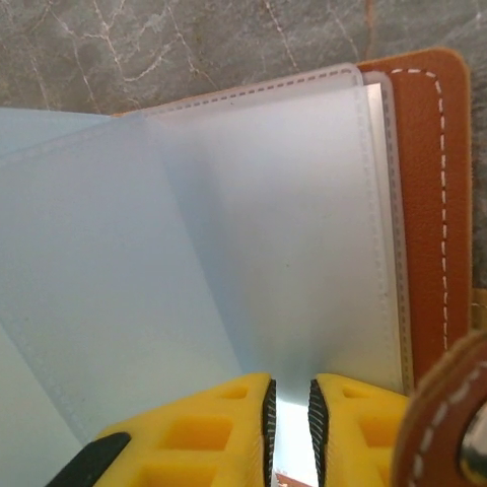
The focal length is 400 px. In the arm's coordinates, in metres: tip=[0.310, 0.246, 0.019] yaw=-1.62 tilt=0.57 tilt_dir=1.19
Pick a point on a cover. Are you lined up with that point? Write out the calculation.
Cover: pixel (438, 203)
Where the gripper would land: (306, 379)
Offset right in the picture ~ 0.027 m
Offset up in the picture ~ 0.046 m
Picture right, in the arm's axes = (cos(yaw), sin(yaw)) = (cos(-1.62), sin(-1.62)) = (-0.049, -0.999)
Picture up, in the arm's axes = (-sin(yaw), cos(yaw)) = (0.999, -0.049)
Move = offset right * picture right + offset up * picture up = 0.027 * (-0.049, -0.999) + 0.046 * (0.999, -0.049) = (0.045, -0.029) m
New position = tip + move = (0.310, 0.246) + (0.045, -0.029) = (0.355, 0.217) m
Length of the move = sqrt(0.045**2 + (-0.029)**2) = 0.054 m
Lined up (within 0.02 m)? 0.054 >= 0.02, so no
